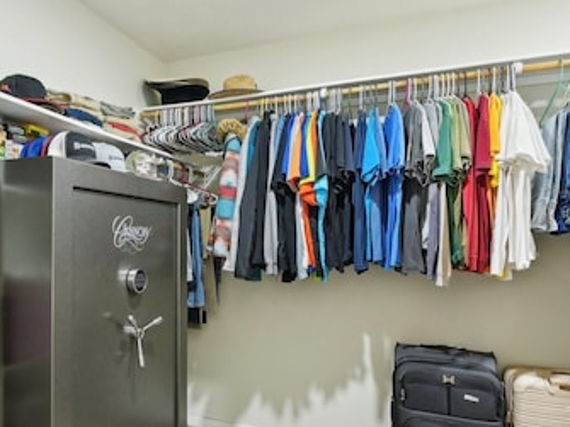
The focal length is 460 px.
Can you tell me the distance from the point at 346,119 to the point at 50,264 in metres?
1.52

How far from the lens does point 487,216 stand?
7.08 feet

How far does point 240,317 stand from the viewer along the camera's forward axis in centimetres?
289

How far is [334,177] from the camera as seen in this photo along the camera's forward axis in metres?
2.26

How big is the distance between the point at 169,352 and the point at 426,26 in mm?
2202

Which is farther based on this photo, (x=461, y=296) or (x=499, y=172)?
(x=461, y=296)

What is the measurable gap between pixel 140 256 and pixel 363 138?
3.84 ft

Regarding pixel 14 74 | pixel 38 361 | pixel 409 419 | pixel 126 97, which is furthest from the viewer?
pixel 126 97

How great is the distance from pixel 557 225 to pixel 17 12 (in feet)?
8.14

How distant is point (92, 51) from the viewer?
7.98ft

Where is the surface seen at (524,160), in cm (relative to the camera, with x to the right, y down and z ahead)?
(94, -21, 210)

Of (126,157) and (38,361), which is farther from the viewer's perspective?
(126,157)

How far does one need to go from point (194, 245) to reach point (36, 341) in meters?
1.23

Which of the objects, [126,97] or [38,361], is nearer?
[38,361]

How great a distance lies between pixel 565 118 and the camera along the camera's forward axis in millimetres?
2181

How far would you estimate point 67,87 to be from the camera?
2.24m

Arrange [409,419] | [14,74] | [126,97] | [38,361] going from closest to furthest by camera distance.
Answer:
[38,361]
[14,74]
[409,419]
[126,97]

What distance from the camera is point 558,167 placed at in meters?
2.14

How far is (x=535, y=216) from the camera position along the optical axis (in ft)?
6.99

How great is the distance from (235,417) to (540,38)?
2.67 meters

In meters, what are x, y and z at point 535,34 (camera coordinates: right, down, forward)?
(1.20, -0.88, 2.60)

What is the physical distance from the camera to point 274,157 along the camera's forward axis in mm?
2322

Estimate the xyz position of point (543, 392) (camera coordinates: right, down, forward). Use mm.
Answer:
(1069, 770, 2154)
